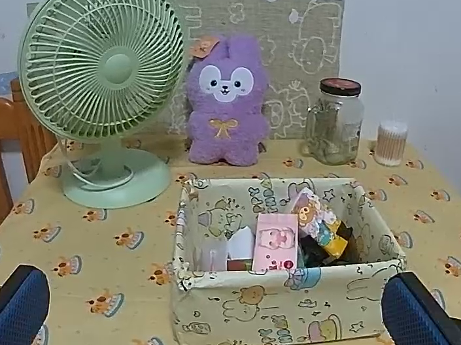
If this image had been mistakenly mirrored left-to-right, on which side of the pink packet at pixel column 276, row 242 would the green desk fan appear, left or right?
right

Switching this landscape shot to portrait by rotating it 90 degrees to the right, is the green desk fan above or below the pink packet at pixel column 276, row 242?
above

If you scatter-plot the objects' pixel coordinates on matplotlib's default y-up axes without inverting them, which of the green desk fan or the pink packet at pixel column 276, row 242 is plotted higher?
the pink packet

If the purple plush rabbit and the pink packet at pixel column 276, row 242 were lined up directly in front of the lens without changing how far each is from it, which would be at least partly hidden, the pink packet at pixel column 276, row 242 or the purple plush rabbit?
the purple plush rabbit

